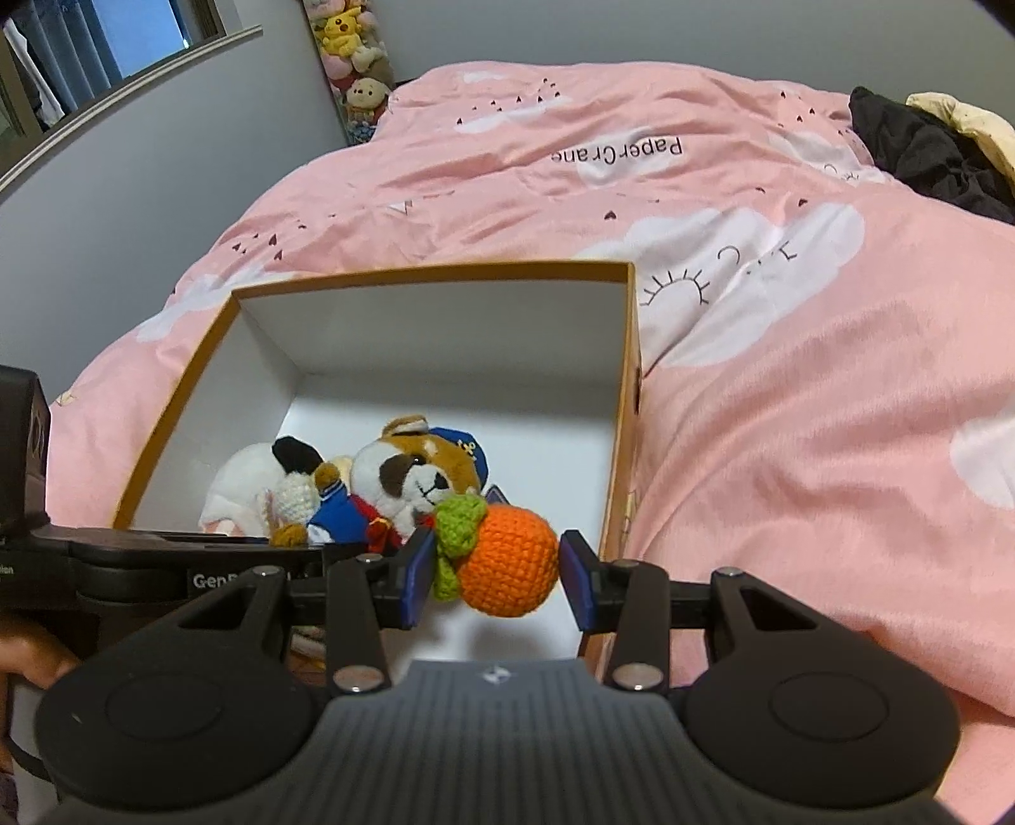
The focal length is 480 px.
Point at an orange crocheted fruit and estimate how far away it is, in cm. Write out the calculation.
Pixel: (509, 574)
Opposite edges: (486, 613), (537, 515)
Size in pixels = sqrt((537 - 486)**2 + (613 - 515)**2) = 110 px
Real size ~ 3.3 cm
Depth = focal length * real size / size in pixels = 480 * 3.3 / 110 = 14.4 cm
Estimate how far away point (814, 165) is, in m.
0.50
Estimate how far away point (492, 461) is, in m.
0.32
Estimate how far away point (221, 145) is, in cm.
115.4
